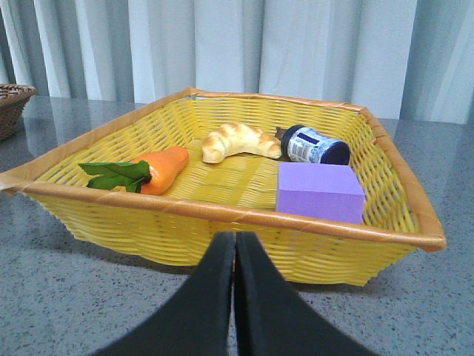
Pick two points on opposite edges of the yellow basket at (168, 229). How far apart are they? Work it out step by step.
Physical size ≈ 28.1 cm
Edges: (29, 162), (429, 203)
Size in pixels = √((429 - 29)² + (203 - 162)²) = 402 px
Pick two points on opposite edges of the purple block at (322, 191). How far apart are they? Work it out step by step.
Physical size ≈ 6.1 cm
Edges: (278, 187), (365, 195)
Size in pixels = √((365 - 278)² + (195 - 187)²) = 87 px
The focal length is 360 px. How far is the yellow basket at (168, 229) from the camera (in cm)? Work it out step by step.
Depth = focal length · physical size / size in pixels = 360 · 28.1 / 402 = 25.2 cm
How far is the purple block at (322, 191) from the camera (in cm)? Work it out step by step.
Depth = focal length · physical size / size in pixels = 360 · 6.1 / 87 = 25.2 cm
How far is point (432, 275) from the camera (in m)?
0.29
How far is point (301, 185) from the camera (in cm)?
27.0
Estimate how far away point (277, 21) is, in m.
0.68
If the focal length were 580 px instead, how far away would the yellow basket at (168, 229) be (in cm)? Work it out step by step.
Depth = focal length · physical size / size in pixels = 580 · 28.1 / 402 = 40.5 cm
